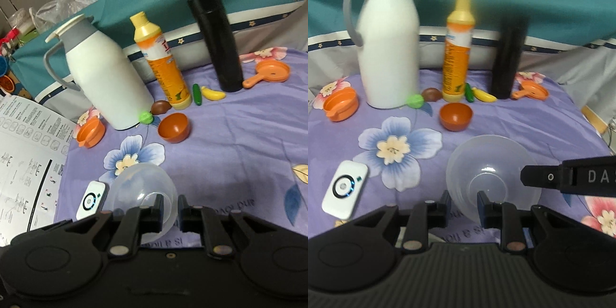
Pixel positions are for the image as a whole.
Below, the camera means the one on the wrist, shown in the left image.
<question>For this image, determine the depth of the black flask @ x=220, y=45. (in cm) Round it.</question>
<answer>29 centimeters</answer>
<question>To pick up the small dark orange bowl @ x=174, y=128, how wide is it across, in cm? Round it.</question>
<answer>6 centimeters</answer>
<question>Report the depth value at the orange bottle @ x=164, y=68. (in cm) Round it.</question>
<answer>32 centimeters</answer>
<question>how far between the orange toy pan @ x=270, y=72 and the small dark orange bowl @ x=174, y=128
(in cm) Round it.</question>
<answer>29 centimeters</answer>
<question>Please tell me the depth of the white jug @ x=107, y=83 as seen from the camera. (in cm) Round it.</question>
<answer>35 centimeters</answer>
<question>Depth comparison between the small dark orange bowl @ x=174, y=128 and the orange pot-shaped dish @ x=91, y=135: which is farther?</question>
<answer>the orange pot-shaped dish</answer>
